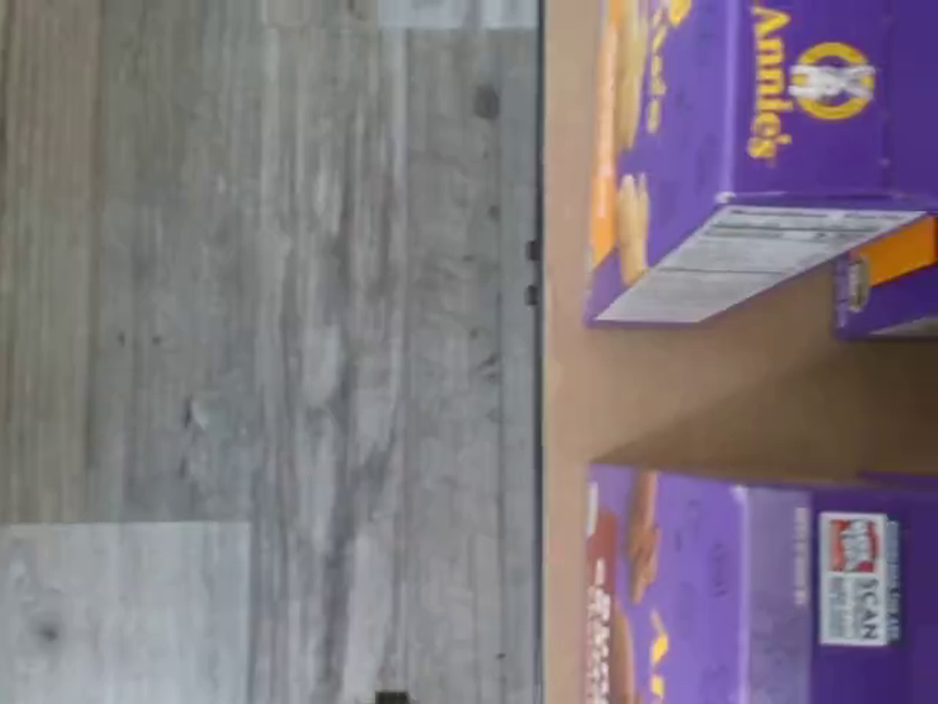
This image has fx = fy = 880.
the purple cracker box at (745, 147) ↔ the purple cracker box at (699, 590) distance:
95 millimeters
